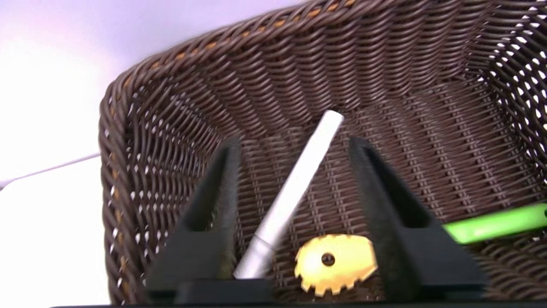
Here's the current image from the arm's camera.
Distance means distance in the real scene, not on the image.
Next, the distance between the spot at pixel column 75, row 91 and the spot at pixel column 464, row 47. Answer: ~27.7 centimetres.
How far is the spot at pixel column 49, row 99 away from the spot at pixel column 463, row 218? Answer: ~30.2 centimetres.
Let me know the depth of the spot at pixel column 381, row 70. Answer: ~20.2 centimetres.
